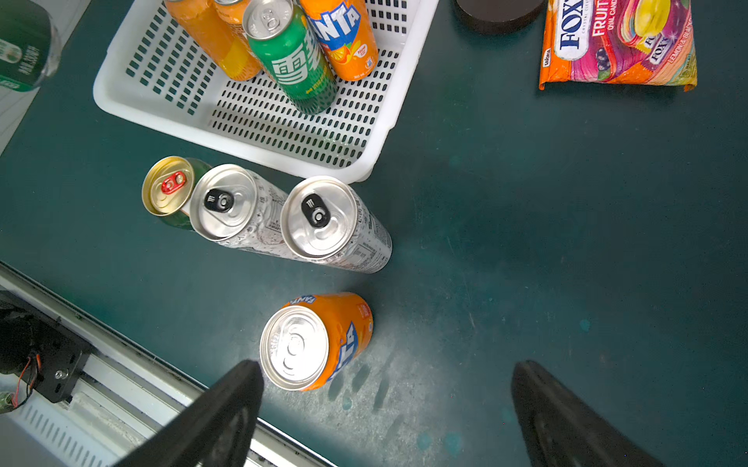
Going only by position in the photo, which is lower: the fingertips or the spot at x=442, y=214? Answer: The fingertips
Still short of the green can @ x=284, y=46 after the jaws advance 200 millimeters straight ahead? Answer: Yes
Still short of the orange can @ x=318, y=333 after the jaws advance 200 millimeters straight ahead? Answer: No
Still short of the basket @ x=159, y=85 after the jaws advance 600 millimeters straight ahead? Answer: No
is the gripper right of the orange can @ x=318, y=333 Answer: Yes
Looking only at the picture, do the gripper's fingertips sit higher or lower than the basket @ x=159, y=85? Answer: Lower
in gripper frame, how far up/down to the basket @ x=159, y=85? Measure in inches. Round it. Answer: Up by 4 inches
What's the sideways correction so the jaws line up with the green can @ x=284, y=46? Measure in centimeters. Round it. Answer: Left by 10 centimeters
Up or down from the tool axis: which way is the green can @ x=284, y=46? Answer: Up
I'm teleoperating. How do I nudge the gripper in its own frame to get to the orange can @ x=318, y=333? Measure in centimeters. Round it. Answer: Left by 5 centimeters; down by 6 centimeters; forward by 8 centimeters
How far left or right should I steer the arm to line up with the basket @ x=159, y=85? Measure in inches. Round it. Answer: Left by 11 inches
